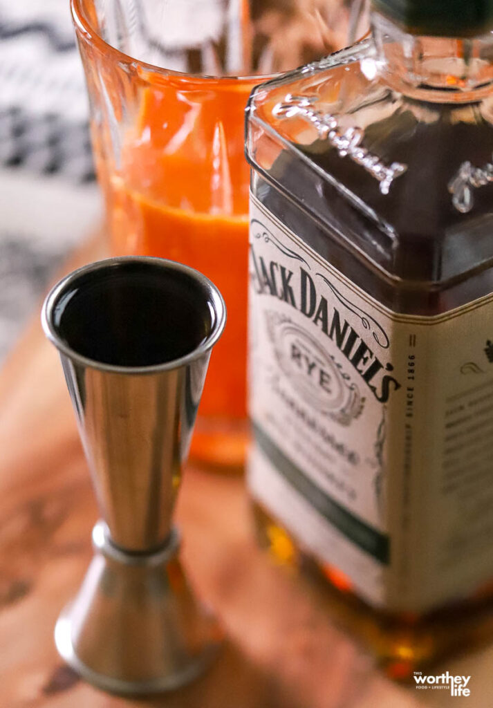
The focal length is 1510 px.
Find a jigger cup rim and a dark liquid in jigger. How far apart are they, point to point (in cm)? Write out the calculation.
Jigger cup rim: at (116, 263), depth ≈ 34.7 cm
Dark liquid in jigger: at (134, 316), depth ≈ 35.6 cm
Difference in the image plane ≈ 1.2 cm
Depth difference = 35.6 − 34.7 = 0.9 cm
Total distance = √(difference in the image plane² + depth difference²) = √(1.2² + 0.9²) = 1.5 cm
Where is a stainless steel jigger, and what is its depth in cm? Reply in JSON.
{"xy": [134, 494], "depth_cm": 36.6}
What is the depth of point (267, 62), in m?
0.448
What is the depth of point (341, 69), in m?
0.367
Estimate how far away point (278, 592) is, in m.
0.430
